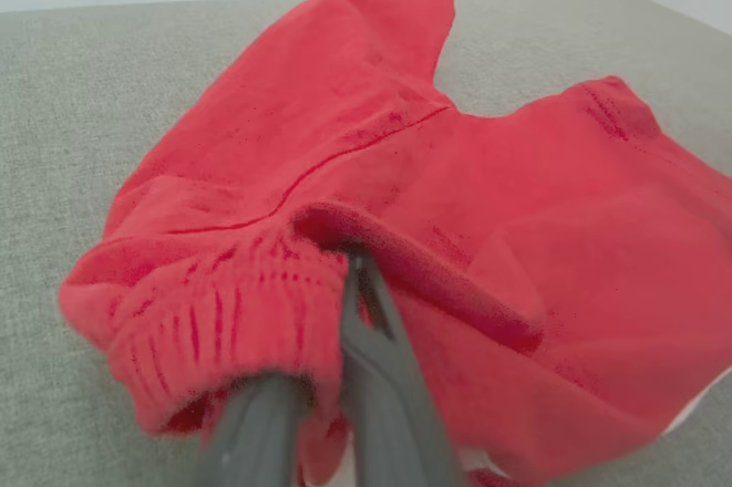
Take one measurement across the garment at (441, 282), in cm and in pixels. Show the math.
Real size ≈ 20.3 cm
Endpoints: (230, 66), (612, 457)
Apparent size = √((612 - 230)² + (457 - 66)²) = 547 px
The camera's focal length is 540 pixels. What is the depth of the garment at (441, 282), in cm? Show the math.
Depth = focal length × real size / apparent size = 540 × 20.3 / 547 = 20.0 cm
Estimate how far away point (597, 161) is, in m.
0.28
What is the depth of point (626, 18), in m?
0.47
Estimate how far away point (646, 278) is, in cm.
21.9
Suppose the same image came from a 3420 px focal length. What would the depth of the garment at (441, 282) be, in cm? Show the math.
Depth = focal length × real size / apparent size = 3420 × 20.3 / 547 = 126.9 cm
